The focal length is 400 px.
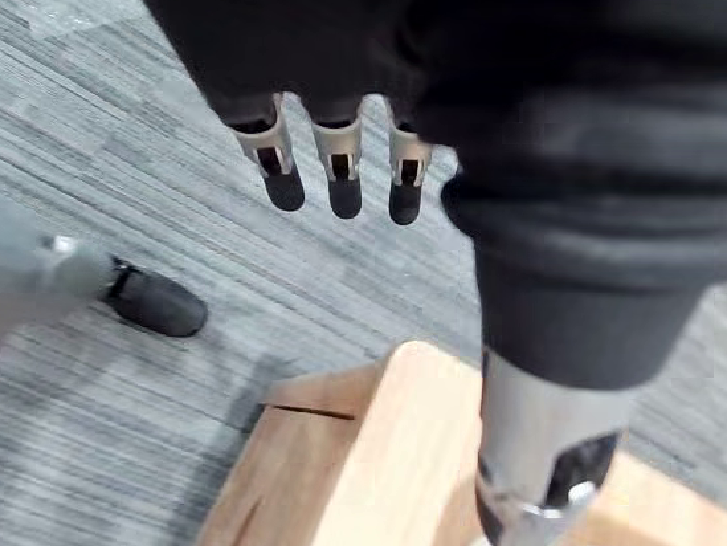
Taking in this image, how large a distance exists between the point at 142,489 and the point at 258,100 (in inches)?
21.94

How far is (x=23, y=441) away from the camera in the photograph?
1.547ft

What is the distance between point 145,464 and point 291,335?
236 millimetres

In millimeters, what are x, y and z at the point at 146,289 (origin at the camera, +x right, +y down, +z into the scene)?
(-262, 21, 501)

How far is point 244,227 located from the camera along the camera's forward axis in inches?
23.82

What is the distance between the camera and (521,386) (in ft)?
0.212

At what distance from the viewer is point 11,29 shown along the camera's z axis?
560 mm

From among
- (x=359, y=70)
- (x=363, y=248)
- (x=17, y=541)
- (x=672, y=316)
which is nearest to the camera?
(x=672, y=316)

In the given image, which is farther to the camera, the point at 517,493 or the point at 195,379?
the point at 195,379

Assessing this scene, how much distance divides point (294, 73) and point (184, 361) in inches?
21.28

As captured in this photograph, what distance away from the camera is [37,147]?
53.6cm

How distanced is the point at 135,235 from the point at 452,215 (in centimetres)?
58.4

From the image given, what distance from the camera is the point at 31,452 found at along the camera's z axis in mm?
472

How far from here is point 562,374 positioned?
0.060m

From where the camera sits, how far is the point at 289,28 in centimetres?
6.6

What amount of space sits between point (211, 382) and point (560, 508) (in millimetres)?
543

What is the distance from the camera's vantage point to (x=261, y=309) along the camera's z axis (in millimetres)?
591

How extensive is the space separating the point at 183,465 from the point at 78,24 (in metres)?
0.620

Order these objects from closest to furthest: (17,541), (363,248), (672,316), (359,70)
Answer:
(672,316)
(359,70)
(17,541)
(363,248)

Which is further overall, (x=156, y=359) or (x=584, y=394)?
(x=156, y=359)

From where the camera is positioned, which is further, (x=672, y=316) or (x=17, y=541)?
(x=17, y=541)

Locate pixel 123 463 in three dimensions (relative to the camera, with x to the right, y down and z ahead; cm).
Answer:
(-29.1, 23.2, 49.9)

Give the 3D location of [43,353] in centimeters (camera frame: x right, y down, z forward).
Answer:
(-37.9, 9.6, 49.4)
